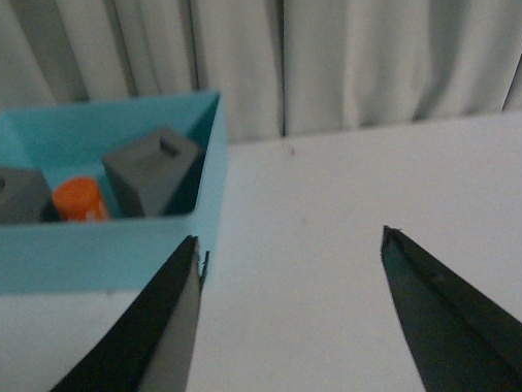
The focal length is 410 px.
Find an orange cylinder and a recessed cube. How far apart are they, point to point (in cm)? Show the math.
Orange cylinder: pixel (77, 196), depth ~ 42.0 cm
Recessed cube: pixel (153, 172), depth ~ 44.0 cm
Gap in the image plane ~ 7.7 cm
Depth gap = 44.0 - 42.0 = 2.0 cm
Total distance = sqrt(gap in the image plane**2 + depth gap**2) = sqrt(7.7**2 + 2.0**2) = 8.0 cm
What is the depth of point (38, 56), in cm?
53.7
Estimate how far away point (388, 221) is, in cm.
45.7
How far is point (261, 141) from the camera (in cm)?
61.1
